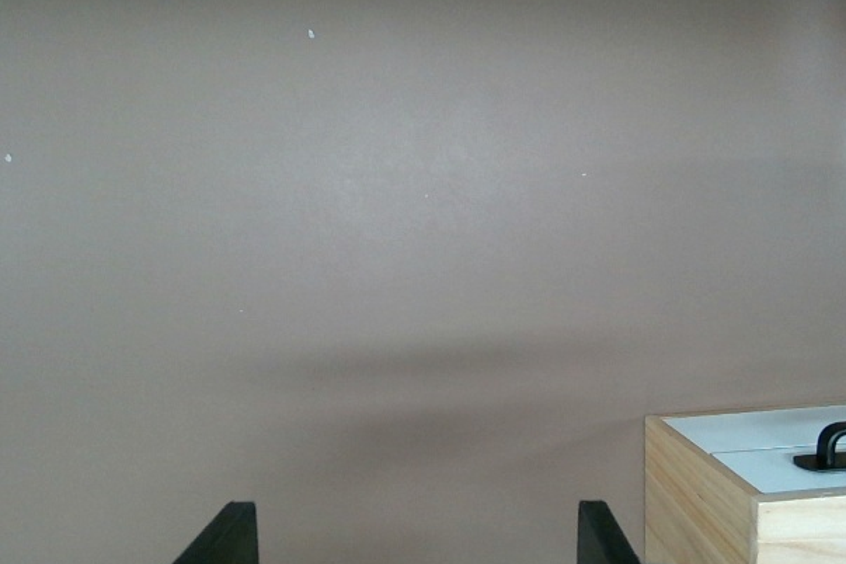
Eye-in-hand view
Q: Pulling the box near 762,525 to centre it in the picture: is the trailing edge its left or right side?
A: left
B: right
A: B: right
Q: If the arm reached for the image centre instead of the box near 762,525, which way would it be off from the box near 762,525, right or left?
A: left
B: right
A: A: left
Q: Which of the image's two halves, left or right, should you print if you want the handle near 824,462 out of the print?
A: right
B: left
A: B: left
